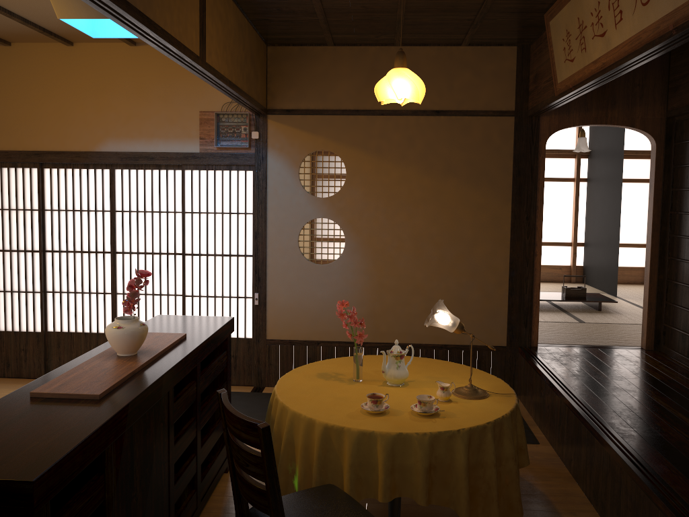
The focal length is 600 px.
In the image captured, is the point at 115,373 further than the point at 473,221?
No

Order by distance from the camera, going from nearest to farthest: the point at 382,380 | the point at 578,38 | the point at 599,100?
the point at 382,380, the point at 578,38, the point at 599,100

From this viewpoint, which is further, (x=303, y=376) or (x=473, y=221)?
(x=473, y=221)

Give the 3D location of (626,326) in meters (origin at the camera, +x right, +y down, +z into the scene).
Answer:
(2.93, 0.88, 6.18)

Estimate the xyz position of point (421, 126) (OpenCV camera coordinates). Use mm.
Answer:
(668, -991, 5173)

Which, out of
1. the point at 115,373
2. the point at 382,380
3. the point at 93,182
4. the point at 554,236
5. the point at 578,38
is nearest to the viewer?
the point at 115,373

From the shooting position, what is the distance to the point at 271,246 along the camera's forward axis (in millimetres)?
5327

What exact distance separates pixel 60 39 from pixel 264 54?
1740 millimetres

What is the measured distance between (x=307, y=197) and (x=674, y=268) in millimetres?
3160

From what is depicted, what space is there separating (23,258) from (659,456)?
7.47 m

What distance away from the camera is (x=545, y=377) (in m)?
4.40

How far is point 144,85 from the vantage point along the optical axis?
17.4 ft

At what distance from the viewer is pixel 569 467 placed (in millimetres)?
3816

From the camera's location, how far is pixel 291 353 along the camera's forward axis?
5381 millimetres

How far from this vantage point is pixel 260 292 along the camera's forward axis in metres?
5.36

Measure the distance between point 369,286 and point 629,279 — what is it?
19.1ft

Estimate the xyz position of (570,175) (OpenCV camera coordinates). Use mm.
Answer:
(5086, -1479, 13397)

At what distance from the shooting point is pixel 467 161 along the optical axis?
5.17 meters

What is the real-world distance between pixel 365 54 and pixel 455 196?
1.45 metres

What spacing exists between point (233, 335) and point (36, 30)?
12.7 feet

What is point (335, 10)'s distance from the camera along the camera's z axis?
13.8 ft

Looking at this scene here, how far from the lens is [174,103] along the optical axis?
208 inches

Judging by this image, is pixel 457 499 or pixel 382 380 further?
pixel 382 380
